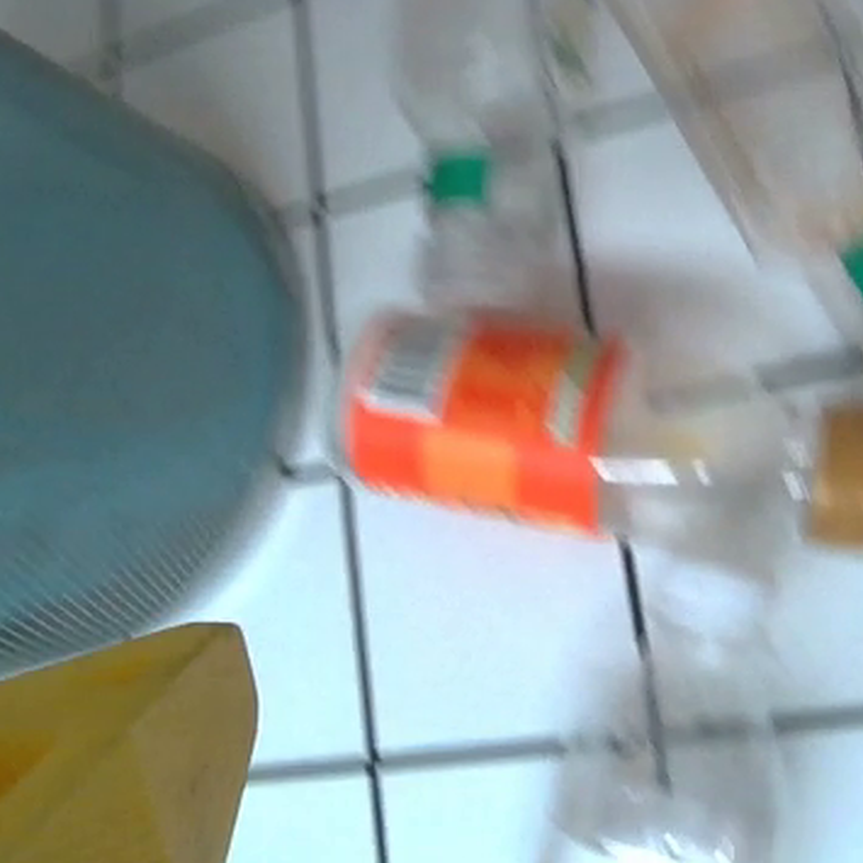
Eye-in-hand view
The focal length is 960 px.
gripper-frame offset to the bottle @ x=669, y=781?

Right by 0.031 m, down by 0.180 m, forward by 0.125 m.

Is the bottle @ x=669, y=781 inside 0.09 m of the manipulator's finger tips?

No.

